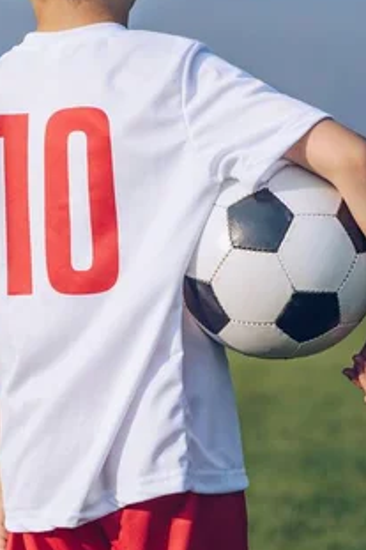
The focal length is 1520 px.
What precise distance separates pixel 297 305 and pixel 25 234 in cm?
47

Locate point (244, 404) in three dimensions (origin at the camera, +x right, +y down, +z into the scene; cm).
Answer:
(44, 92, 1086)

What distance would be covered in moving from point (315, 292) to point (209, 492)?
1.28 feet

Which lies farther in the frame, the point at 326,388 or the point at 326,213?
the point at 326,388

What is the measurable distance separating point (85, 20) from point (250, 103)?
1.06 ft

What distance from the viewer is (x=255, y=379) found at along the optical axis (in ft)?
41.8

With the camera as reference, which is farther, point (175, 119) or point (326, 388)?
point (326, 388)

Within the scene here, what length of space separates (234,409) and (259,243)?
0.28 m

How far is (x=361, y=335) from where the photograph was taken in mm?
15776

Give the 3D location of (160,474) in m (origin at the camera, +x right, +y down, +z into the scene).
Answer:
(-0.04, 0.31, 2.36)

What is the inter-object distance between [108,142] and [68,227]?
0.49ft

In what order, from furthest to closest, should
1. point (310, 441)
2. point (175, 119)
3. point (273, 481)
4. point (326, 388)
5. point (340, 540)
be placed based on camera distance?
1. point (326, 388)
2. point (310, 441)
3. point (273, 481)
4. point (340, 540)
5. point (175, 119)

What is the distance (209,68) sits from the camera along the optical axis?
2364 mm

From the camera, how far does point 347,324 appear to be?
261 cm

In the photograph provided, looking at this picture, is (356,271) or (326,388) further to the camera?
(326,388)

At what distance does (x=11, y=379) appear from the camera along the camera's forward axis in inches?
97.5

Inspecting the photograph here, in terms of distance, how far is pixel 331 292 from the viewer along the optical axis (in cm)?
253

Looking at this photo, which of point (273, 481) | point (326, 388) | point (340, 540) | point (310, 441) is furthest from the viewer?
point (326, 388)

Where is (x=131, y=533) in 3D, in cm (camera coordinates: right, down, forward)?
(-8, 41, 240)

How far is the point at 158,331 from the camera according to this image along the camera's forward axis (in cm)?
236

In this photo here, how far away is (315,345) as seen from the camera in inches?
104

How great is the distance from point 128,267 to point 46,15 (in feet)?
1.46

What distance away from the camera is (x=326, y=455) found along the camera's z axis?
324 inches
